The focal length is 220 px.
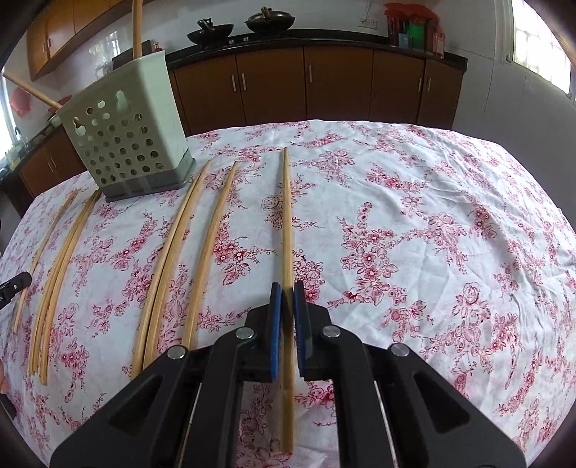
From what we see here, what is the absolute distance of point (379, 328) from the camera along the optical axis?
11.1 centimetres

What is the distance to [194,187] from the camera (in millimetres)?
200

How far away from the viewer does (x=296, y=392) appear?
9.2 cm

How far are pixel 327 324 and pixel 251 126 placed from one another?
0.965 ft

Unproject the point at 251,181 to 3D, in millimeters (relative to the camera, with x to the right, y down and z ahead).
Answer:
(-35, -51, 208)

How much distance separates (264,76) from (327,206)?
1217 millimetres

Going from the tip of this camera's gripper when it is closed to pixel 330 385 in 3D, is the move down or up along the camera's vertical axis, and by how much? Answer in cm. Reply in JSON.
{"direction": "down", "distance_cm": 4.1}

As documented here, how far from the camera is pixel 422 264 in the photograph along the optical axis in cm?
13.5

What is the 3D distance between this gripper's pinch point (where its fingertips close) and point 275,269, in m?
0.021

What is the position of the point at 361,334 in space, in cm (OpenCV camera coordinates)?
(4.1, 5.6, 11.0)

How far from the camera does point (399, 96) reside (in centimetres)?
110.2

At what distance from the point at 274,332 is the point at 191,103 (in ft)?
4.661

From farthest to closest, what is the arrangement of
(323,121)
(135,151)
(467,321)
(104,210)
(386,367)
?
(323,121)
(104,210)
(135,151)
(467,321)
(386,367)

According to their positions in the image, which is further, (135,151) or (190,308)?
(135,151)

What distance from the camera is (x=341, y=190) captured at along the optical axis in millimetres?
194

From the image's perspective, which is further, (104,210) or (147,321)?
(104,210)

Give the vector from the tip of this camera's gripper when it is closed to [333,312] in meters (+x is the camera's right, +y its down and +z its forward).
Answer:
(0.025, 0.009, -0.009)

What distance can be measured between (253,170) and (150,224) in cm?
11.6

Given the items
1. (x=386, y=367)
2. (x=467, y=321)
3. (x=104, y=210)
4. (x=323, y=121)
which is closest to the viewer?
(x=386, y=367)

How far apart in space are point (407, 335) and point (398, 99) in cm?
152.4

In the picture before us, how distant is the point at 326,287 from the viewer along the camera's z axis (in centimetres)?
13.2

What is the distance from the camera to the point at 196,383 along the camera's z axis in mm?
62

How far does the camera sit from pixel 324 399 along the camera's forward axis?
88 mm

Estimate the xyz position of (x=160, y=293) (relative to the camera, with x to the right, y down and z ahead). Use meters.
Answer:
(-0.085, 0.040, 0.128)

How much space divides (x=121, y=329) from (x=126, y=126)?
173mm

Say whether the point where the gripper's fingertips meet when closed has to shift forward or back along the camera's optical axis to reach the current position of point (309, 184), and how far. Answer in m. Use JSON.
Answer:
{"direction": "forward", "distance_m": 0.072}

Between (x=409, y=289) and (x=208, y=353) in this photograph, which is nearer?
(x=208, y=353)
